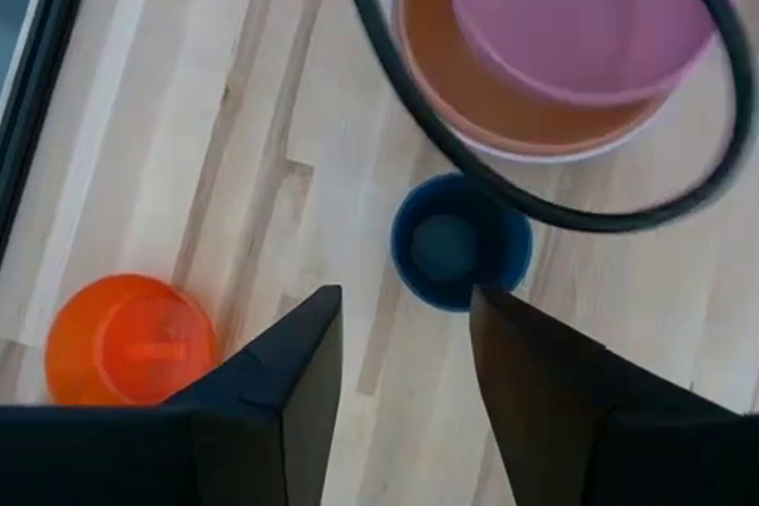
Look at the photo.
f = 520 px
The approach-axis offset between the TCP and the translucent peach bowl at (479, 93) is 22.3cm.
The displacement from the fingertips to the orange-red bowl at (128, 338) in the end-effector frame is 18.9cm to the left, 16.6cm down and 25.0cm forward.
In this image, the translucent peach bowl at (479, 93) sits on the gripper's right.
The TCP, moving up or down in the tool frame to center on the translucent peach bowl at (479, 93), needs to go 2.4cm up.
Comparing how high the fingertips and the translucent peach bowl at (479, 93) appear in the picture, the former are lower.
